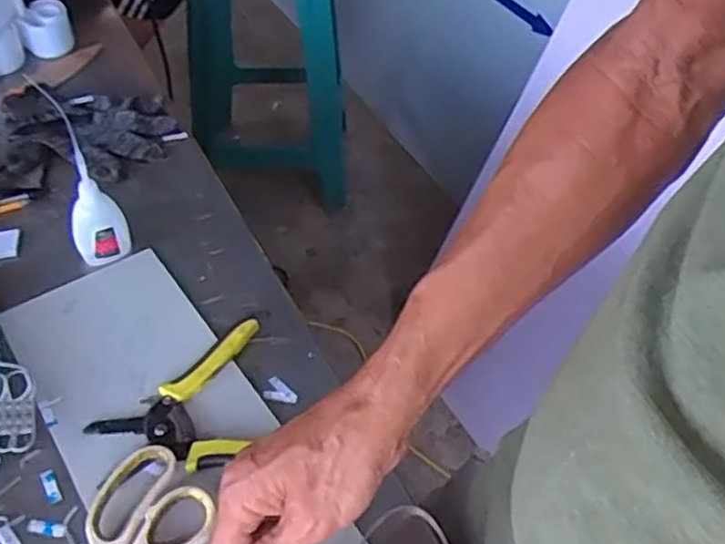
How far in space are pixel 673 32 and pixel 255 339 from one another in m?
0.358

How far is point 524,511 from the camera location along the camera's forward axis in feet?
1.015

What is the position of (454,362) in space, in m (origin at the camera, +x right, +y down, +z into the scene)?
(0.048, 0.047, 0.384)

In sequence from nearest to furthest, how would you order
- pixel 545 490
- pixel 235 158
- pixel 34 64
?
1. pixel 545 490
2. pixel 34 64
3. pixel 235 158

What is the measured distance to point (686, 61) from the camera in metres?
0.371

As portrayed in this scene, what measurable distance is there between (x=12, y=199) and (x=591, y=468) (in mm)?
579

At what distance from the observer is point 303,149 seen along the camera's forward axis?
5.705 feet

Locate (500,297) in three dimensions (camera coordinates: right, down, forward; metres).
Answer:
(0.072, 0.013, 0.388)

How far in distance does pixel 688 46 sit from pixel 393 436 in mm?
238

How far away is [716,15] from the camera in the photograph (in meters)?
0.336

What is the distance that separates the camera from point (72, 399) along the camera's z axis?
0.523 m

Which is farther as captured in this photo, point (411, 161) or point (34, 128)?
point (411, 161)

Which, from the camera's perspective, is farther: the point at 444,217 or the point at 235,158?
the point at 444,217

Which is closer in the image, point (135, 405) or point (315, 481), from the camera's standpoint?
point (315, 481)

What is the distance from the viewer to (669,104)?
386mm

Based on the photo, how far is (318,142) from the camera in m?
1.752

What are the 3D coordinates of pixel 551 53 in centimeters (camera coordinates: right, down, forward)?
(30.1, -35.0, 118.0)

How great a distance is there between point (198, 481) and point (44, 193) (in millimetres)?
345

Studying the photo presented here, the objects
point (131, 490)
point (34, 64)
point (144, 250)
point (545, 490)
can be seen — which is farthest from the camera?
point (34, 64)

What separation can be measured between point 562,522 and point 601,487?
24 mm

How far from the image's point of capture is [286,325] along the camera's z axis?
0.583m

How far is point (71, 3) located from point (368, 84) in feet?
3.137

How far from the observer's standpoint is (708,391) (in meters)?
0.244
